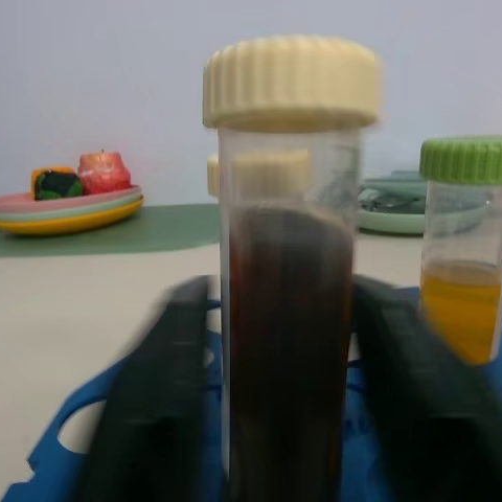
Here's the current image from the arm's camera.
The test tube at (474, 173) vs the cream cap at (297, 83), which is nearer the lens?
The cream cap

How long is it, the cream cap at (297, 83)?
31 mm

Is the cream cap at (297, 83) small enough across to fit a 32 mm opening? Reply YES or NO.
YES

